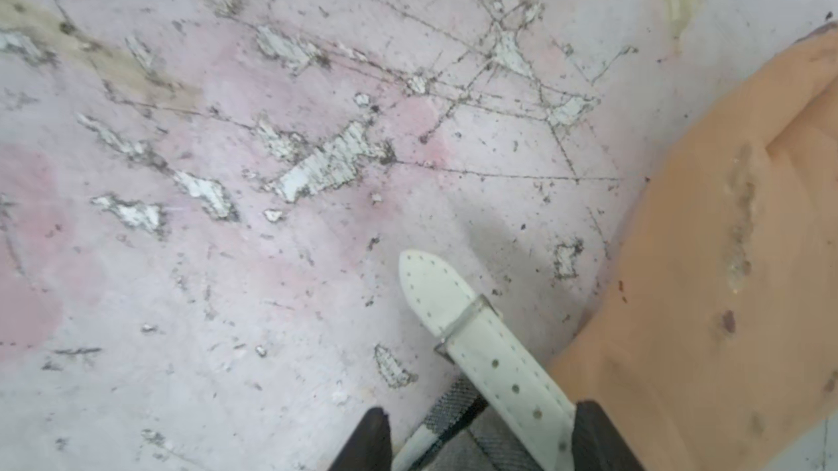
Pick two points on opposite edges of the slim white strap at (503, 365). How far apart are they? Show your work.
Physical size ~ 1.4 cm
Edges: (477, 388), (524, 349)
Size in the image = sqrt((524 - 477)**2 + (388 - 349)**2) = 61 px
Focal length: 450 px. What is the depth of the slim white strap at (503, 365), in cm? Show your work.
Depth = focal length * physical size / size in the image = 450 * 1.4 / 61 = 10.3 cm
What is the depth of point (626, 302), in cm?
11.6
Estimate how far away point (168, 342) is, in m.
0.13
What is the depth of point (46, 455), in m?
0.12
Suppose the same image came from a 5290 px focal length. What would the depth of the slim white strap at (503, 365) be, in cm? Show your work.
Depth = focal length * physical size / size in the image = 5290 * 1.4 / 61 = 121.4 cm
